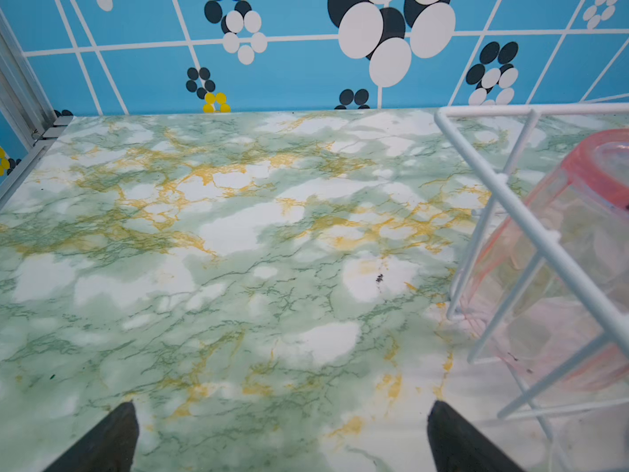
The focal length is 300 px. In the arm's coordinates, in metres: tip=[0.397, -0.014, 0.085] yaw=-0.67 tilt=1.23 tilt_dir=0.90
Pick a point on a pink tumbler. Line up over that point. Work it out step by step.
Pink tumbler: pixel (611, 200)
Spot straight below the gripper: (279, 467)
Gap right in the image: about 0.119 m
Gap up in the image: about 0.054 m
Image right, in the arm's axes = (cos(yaw), sin(yaw)) = (cos(-0.67), sin(-0.67)) = (0.784, -0.621)
Image up, in the arm's axes = (-sin(yaw), cos(yaw)) = (0.621, 0.784)
Move = gap right * image right + gap up * image up = 0.119 * (0.784, -0.621) + 0.054 * (0.621, 0.784) = (0.127, -0.032) m
New position = tip + move = (0.397, -0.014) + (0.127, -0.032) = (0.524, -0.046) m
Length of the move = sqrt(0.127^2 + (-0.032)^2) = 0.131 m
Lined up before the move (within 0.02 m)? 0.131 >= 0.02, so no
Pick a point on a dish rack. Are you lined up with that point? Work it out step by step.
Dish rack: pixel (617, 323)
Spot straight below the gripper: (279, 467)
Gap right in the image: about 0.078 m
Gap up in the image: about 0.006 m
Image right, in the arm's axes = (cos(yaw), sin(yaw)) = (cos(-0.67), sin(-0.67)) = (0.784, -0.621)
Image up, in the arm's axes = (-sin(yaw), cos(yaw)) = (0.621, 0.784)
Move = gap right * image right + gap up * image up = 0.078 * (0.784, -0.621) + 0.006 * (0.621, 0.784) = (0.065, -0.044) m
New position = tip + move = (0.397, -0.014) + (0.065, -0.044) = (0.462, -0.058) m
Length of the move = sqrt(0.065^2 + (-0.044)^2) = 0.078 m
Lined up (within 0.02 m)? 0.078 >= 0.02, so no
